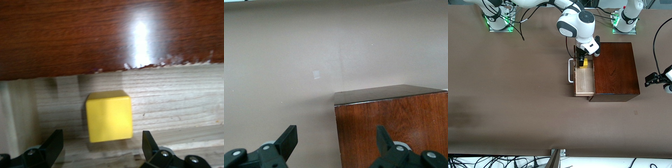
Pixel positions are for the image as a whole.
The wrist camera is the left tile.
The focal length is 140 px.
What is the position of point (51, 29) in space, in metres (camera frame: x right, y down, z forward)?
(-0.045, -0.041, 0.100)

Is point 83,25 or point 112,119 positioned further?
point 112,119

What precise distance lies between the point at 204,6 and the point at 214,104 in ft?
0.547

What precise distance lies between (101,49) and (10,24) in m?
0.069

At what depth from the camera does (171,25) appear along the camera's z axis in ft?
0.348

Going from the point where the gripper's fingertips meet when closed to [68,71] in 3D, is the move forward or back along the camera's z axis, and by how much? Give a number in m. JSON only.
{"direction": "back", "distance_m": 0.061}

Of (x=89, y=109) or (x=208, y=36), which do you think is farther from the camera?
(x=89, y=109)

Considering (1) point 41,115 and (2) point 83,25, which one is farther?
(1) point 41,115

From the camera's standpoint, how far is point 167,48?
0.352 ft

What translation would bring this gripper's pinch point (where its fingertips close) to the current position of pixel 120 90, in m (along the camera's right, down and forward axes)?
(0.022, -0.051, 0.028)

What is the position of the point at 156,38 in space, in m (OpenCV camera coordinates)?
(0.034, -0.037, 0.106)

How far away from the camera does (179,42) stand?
4.24 inches

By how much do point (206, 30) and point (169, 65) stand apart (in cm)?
4.1

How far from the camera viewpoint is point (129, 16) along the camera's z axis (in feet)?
0.338

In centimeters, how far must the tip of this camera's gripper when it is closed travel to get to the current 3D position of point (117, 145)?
3.5

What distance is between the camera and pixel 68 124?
0.198 metres

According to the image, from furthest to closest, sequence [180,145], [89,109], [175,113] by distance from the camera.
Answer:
1. [175,113]
2. [180,145]
3. [89,109]

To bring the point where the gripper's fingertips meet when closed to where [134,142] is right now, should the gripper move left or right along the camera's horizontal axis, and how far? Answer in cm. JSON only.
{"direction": "right", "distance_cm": 4.2}

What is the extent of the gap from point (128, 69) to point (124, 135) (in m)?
0.084

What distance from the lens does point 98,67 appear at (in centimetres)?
10.4

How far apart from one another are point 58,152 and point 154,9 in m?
0.157

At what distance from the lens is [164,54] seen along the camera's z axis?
107 mm

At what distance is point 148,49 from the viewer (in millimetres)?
106

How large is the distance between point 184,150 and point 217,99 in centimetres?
10.1

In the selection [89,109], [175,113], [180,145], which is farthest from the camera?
[175,113]

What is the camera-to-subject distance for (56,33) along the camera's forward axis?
0.100 meters

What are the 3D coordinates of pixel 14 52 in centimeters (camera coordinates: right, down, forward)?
(-7.4, -2.4, 10.1)
